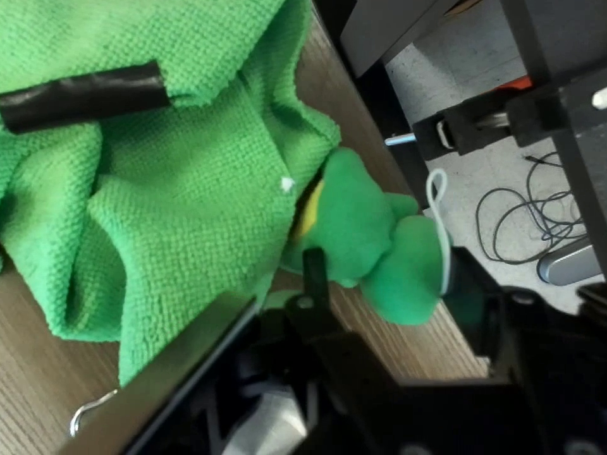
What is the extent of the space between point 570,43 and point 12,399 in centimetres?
27.8

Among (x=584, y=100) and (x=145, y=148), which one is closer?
(x=584, y=100)

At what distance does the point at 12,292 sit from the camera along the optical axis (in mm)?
198

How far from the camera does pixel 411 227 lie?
0.581 feet

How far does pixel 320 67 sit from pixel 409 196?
66 mm

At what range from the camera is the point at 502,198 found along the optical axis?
3.046 ft

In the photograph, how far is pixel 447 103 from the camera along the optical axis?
90.9 centimetres

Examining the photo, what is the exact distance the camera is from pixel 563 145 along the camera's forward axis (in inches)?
7.84

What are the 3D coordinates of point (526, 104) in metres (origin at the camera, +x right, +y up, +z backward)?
(0.079, 0.044, -0.163)

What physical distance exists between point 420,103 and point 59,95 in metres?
0.841

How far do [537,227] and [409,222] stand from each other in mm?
875

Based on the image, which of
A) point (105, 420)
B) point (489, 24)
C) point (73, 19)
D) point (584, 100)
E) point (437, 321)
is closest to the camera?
point (105, 420)

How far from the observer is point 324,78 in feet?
0.650

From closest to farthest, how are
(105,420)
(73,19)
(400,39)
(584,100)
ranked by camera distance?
(105,420)
(584,100)
(73,19)
(400,39)

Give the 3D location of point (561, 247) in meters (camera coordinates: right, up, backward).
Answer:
(0.527, -0.041, -0.939)

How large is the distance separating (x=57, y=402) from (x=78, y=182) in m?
0.105

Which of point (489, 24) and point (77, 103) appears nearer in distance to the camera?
point (77, 103)

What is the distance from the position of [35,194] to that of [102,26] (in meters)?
0.064

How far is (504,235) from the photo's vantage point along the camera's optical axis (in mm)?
939

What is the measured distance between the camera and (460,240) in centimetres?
93.8

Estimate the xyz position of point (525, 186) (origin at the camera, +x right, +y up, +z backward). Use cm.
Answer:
(44.8, 8.2, -92.7)

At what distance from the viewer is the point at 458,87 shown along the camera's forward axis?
0.905 metres

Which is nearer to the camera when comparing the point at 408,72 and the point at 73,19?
the point at 73,19
